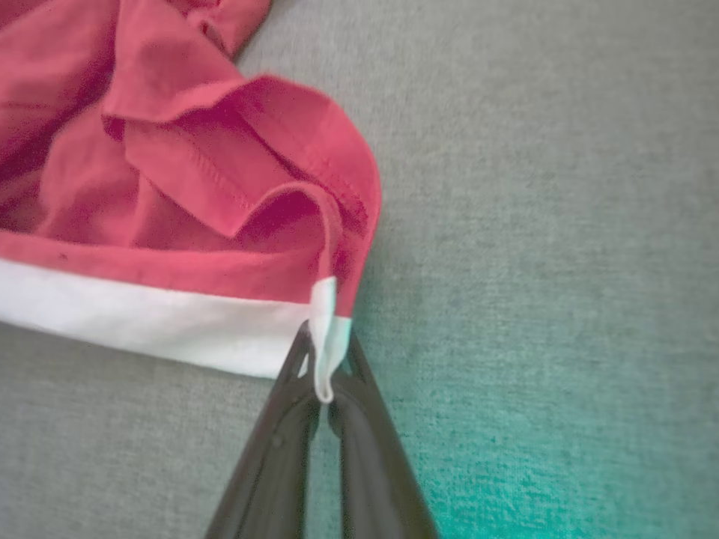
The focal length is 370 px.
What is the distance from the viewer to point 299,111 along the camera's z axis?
11.0 centimetres

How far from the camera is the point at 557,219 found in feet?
0.376

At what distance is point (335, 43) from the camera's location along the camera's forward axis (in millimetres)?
165

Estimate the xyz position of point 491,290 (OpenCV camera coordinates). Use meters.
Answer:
(0.037, 0.006, 0.107)

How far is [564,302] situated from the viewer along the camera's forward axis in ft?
0.341

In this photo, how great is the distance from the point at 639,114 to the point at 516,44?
0.169ft

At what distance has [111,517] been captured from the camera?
0.093 meters

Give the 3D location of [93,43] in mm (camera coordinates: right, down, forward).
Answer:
(-99, -85, 132)

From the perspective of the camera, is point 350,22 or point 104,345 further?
point 350,22

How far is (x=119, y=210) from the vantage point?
0.399ft

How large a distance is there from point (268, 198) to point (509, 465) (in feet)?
0.305

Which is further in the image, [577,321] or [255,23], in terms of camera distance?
[255,23]

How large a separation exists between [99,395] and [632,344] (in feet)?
0.504

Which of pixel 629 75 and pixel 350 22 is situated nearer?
pixel 629 75

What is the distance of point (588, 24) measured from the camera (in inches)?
6.01

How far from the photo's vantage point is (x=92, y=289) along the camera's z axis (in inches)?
4.10

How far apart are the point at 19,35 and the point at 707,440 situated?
0.809ft
